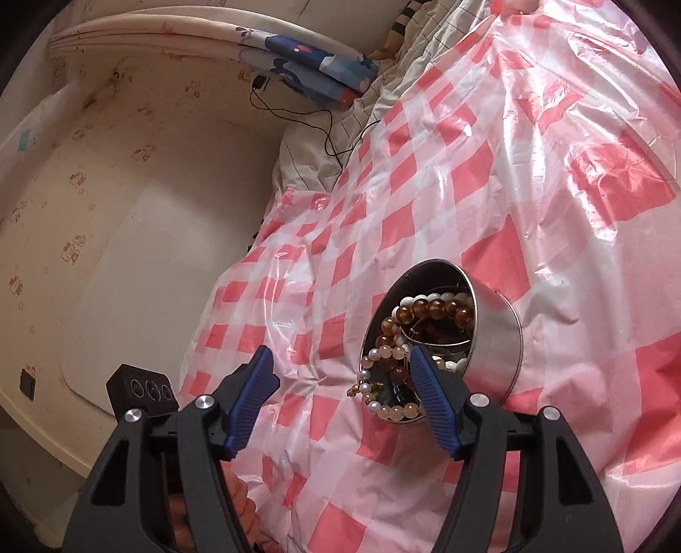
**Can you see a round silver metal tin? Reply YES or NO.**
YES

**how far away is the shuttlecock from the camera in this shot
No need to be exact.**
I can't spot any shuttlecock.

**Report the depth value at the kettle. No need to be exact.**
I can't find the kettle in this picture.

